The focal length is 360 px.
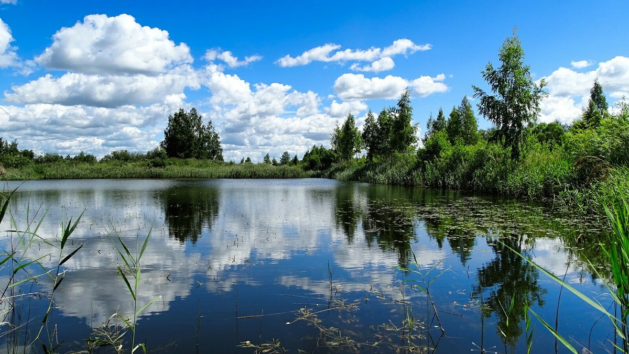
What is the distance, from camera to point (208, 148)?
77438 mm

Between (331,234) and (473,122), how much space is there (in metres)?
45.6

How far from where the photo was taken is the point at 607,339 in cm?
385

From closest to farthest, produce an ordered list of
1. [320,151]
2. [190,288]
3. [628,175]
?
[190,288]
[628,175]
[320,151]

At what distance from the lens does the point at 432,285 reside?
5.59 meters

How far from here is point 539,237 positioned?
880cm

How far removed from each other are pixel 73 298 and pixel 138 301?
94 centimetres

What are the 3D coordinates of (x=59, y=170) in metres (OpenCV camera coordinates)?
(-31.76, -0.82, 44.53)

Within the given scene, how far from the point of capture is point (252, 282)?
5.69 meters

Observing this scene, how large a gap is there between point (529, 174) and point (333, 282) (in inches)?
612

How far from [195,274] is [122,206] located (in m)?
11.6

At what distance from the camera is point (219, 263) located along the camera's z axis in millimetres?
6773

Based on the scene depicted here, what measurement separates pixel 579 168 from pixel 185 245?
1405 centimetres

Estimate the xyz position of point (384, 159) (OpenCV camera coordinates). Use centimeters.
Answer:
(857, -215, 4378)

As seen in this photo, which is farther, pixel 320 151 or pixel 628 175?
pixel 320 151

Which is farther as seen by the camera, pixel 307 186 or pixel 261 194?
pixel 307 186

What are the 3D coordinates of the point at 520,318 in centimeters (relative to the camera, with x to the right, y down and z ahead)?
(254, 174, 440)

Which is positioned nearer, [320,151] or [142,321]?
[142,321]

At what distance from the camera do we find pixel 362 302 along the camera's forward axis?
4809 millimetres

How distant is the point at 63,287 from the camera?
5.42 metres

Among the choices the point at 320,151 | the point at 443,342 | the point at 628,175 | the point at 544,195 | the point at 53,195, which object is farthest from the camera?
the point at 320,151

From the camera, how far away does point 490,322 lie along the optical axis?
426cm

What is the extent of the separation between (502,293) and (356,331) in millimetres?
2526
